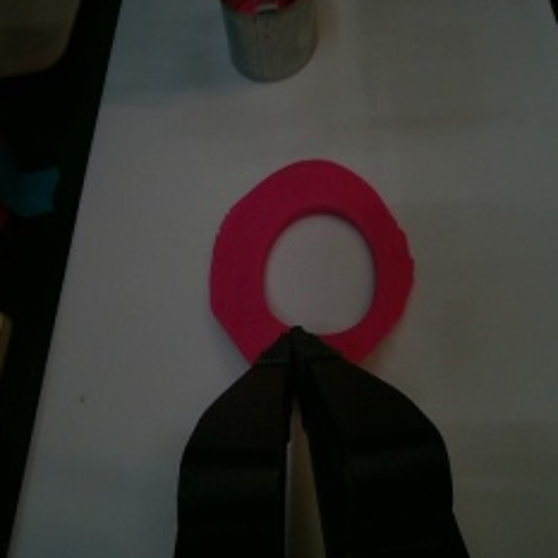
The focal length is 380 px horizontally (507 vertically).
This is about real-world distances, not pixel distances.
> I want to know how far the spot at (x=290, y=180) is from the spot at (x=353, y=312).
About 60 mm
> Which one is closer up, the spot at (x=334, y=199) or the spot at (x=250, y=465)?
The spot at (x=250, y=465)
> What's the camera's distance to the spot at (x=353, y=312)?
About 170 mm
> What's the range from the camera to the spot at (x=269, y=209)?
About 187 mm
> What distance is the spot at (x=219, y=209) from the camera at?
About 196 mm
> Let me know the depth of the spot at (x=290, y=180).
About 192 mm
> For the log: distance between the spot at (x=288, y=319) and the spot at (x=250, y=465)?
About 102 mm
